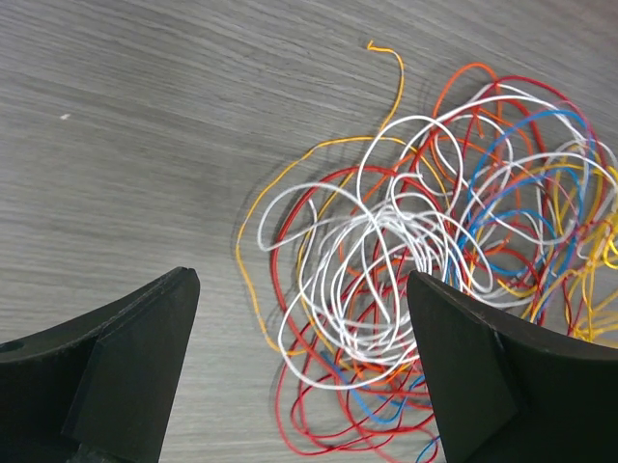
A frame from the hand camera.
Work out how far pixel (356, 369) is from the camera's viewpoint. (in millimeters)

Looks like 264 millimeters.

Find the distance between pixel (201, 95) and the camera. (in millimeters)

I'd estimate 199 millimeters.

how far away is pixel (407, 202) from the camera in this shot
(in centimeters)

I'd say 26 centimeters.

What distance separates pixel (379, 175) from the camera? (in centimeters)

24 centimeters from the camera.

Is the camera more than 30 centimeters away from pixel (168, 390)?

No.

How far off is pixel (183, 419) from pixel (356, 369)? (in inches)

My estimate is 5 inches.

